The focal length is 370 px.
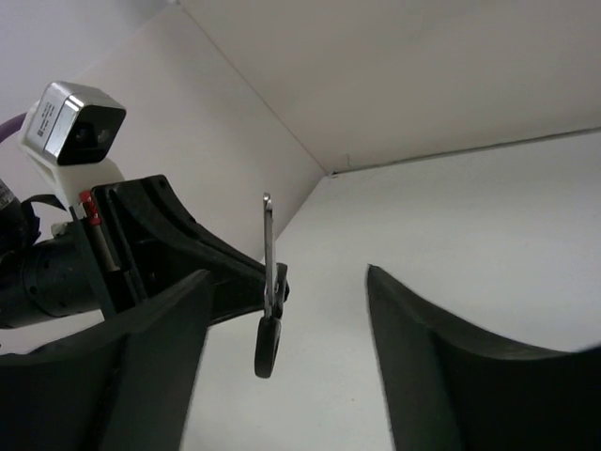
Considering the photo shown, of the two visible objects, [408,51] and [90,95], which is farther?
[408,51]

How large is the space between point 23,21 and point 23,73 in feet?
0.332

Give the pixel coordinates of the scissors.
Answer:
(268, 290)

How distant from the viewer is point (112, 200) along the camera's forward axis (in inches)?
8.38

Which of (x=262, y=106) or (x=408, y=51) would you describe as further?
(x=262, y=106)

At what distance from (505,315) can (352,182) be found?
1.735 ft

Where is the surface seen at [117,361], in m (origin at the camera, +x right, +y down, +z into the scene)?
(-0.037, 0.026, 0.073)

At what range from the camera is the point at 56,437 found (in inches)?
2.34

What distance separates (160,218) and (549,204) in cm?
49.5

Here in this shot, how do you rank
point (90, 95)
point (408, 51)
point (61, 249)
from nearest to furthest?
point (90, 95), point (61, 249), point (408, 51)

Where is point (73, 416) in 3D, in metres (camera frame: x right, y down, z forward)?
(-0.038, 0.031, 0.060)

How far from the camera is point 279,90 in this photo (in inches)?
35.59

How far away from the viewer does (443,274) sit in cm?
52.5

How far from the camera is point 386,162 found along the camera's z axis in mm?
886

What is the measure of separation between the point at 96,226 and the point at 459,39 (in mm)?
579

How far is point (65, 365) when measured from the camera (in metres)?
0.058

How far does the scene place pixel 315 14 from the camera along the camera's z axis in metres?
0.674

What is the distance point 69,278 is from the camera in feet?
0.755
